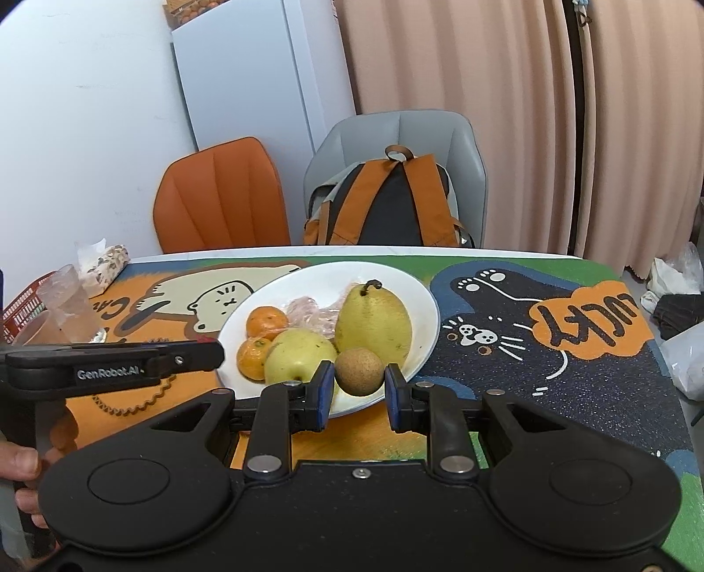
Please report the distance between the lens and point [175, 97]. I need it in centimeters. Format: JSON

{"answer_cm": 95.5}

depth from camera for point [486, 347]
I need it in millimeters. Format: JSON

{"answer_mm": 286}

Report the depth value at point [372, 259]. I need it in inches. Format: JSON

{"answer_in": 17.8}

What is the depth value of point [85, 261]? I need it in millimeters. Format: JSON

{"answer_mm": 522}

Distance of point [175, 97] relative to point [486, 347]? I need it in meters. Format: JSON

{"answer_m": 1.337}

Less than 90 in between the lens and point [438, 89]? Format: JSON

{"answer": true}

